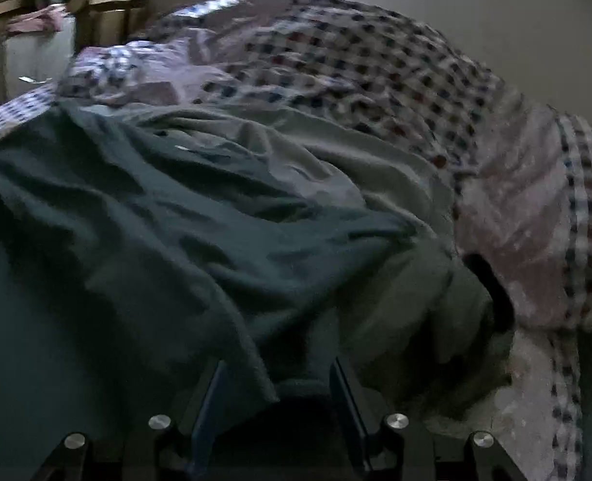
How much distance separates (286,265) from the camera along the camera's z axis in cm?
17.7

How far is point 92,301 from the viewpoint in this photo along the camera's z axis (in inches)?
7.09

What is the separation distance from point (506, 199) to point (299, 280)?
0.51 meters

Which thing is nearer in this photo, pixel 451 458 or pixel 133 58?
pixel 451 458

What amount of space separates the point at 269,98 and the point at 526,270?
1.779 ft

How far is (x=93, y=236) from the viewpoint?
0.657ft

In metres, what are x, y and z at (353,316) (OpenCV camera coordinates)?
(0.034, 0.044, 0.168)

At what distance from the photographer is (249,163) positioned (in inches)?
14.32

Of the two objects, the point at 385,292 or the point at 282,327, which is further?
the point at 385,292

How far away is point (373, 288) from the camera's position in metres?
0.18

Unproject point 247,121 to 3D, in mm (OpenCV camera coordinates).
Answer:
(-73, -191, 445)

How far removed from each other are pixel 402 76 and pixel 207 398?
0.70m

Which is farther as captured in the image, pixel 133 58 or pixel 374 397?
pixel 133 58

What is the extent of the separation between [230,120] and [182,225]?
321mm

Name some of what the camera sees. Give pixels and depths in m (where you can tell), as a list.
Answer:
- bed (527,436)
- teal garment (169,222): 0.209 m
- checked quilt (381,58): 0.572 m

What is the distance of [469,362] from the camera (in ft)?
0.59

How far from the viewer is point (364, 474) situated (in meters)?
0.06

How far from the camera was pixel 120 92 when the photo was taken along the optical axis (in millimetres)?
515
